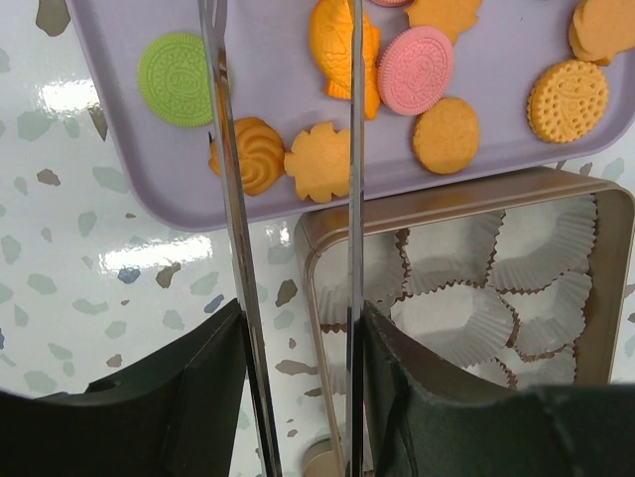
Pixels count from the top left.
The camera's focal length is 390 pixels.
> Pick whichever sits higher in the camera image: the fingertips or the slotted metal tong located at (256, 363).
In the camera image, the fingertips appear higher than the slotted metal tong located at (256, 363).
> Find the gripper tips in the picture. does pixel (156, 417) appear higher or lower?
Pixel (156, 417) is lower in the picture.
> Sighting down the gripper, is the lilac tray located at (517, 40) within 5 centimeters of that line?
No
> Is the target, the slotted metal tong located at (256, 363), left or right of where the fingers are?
Should be left.
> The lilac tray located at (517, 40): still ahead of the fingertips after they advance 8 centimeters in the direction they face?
Yes
